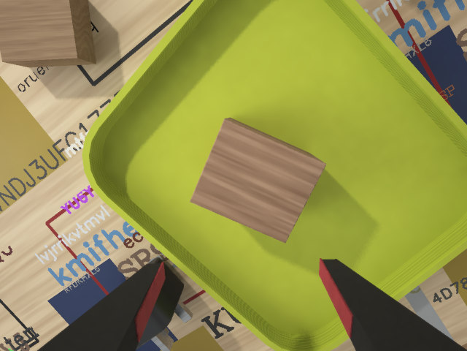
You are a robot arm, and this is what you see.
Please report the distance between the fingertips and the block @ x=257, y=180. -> 42 mm
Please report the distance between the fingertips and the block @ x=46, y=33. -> 155 mm
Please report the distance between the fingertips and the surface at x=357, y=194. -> 99 mm
